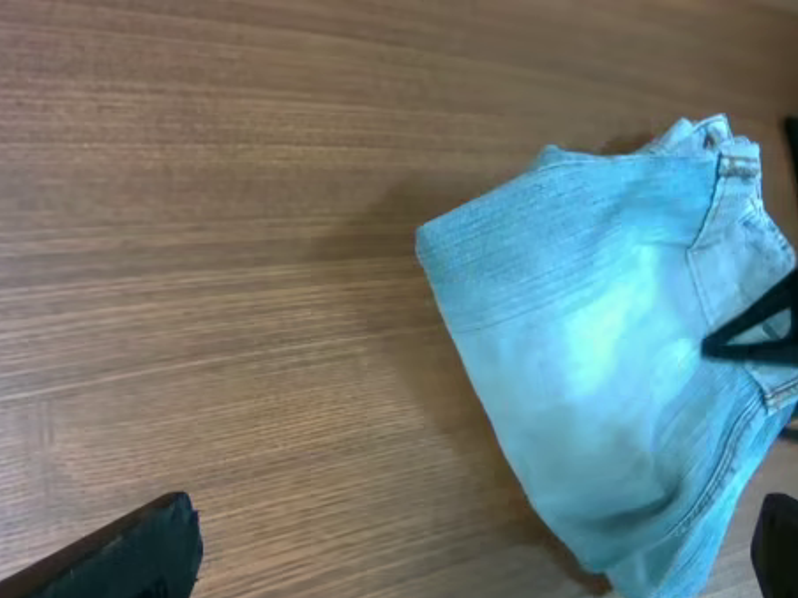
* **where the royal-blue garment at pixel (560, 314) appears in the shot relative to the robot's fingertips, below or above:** above
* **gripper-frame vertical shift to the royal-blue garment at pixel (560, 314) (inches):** 1.9 down
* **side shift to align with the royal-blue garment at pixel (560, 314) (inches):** 1.5 to the right
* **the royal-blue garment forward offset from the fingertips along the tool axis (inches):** 7.0
